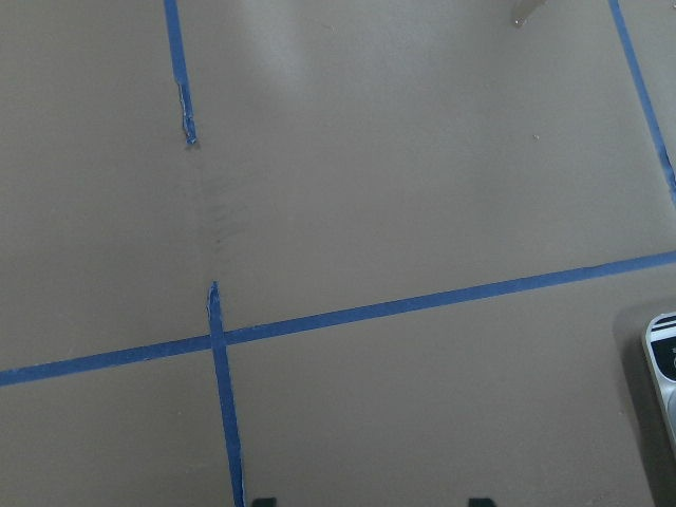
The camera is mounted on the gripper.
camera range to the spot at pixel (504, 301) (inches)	15
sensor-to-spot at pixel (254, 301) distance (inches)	14
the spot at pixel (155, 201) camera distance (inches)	14
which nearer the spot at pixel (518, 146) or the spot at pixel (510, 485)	spot at pixel (510, 485)
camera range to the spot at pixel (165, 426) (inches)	13
